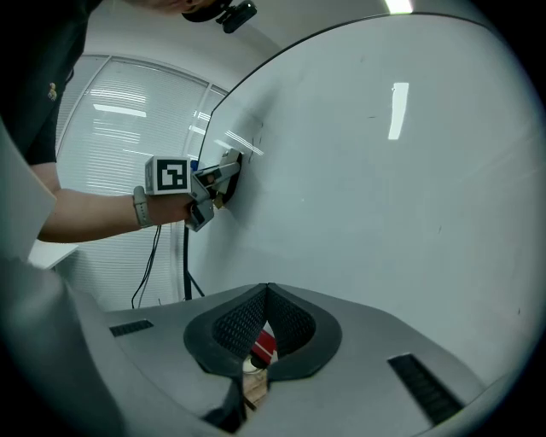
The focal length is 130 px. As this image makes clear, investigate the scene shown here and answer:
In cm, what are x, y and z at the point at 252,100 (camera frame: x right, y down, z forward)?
(-5.9, -33.7, 29.8)

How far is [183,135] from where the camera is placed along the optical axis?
766 mm

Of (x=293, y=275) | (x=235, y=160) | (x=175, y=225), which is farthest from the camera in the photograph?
(x=175, y=225)

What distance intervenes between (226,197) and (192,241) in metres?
0.382

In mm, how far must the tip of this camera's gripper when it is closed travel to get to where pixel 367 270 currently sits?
114

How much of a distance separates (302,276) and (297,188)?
5.16 inches

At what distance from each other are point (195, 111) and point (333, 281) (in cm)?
129.7

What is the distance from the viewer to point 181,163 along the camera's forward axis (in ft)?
0.638

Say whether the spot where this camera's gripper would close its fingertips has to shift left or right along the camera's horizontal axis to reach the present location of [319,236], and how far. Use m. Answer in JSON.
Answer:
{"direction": "right", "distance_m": 0.068}

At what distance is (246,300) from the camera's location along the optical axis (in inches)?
3.06

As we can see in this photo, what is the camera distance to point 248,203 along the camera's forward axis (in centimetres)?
26.6

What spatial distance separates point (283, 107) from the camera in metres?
0.219

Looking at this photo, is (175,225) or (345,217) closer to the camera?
(345,217)

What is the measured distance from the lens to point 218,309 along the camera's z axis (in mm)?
63

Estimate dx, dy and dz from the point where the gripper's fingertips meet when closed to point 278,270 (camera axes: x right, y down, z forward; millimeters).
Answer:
(16, 37, 96)

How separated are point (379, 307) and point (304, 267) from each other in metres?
0.107

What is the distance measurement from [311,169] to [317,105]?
4.70 inches

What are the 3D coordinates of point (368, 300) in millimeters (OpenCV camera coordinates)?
(110, 98, 112)

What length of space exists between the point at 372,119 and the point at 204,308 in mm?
252

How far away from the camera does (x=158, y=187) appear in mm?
176

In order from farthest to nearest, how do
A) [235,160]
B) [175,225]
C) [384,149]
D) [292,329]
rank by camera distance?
[175,225] > [235,160] > [384,149] > [292,329]

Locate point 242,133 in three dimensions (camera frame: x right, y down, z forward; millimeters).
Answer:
(-82, -223, 309)

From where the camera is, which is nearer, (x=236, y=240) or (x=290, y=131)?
(x=290, y=131)

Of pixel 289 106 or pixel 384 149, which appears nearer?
pixel 384 149

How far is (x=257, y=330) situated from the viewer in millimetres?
83

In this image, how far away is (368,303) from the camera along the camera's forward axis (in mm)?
113

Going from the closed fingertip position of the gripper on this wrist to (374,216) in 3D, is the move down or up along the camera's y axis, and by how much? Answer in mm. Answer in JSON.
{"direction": "up", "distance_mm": 53}
